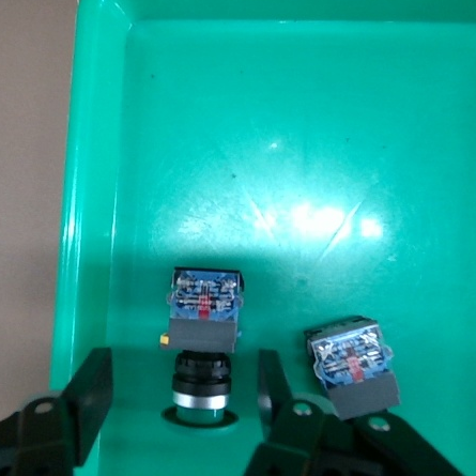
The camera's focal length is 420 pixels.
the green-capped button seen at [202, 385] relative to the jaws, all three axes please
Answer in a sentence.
In the end effector's own frame, reaching the green-capped button seen at [202, 385] takes a move of 0.006 m right, 0.020 m down and 0.027 m forward.
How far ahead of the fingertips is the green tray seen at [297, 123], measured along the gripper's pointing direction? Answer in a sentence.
The forward distance from the fingertips along the tool axis to the green tray seen at [297, 123] is 0.078 m.
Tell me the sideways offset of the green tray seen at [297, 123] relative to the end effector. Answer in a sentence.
For the fingers to line up with the green tray seen at [297, 123], the hand should shift 0.058 m right.
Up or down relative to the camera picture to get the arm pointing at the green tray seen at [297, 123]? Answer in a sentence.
To be aimed dead at the green tray seen at [297, 123], I should move in my camera view up.
